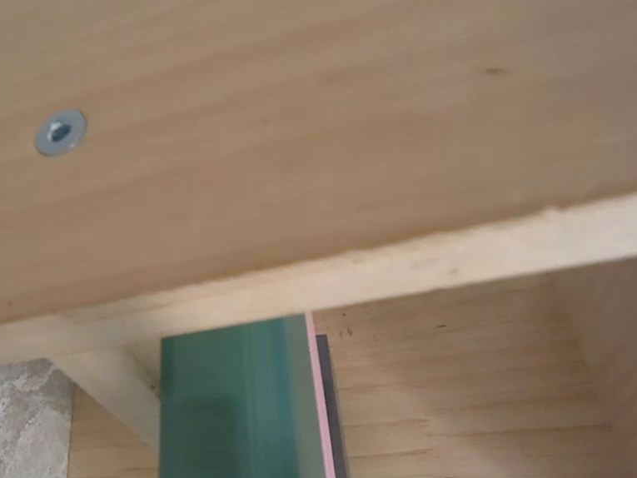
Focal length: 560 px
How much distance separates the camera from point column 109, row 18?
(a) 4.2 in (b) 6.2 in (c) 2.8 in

a

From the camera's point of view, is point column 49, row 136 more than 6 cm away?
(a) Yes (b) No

a

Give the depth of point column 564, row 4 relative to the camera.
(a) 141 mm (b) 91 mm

b

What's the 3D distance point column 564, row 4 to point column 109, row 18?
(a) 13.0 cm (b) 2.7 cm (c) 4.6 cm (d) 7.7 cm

d

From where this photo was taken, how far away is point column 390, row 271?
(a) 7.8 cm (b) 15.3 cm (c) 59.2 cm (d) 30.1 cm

a

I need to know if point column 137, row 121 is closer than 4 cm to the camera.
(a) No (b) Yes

a

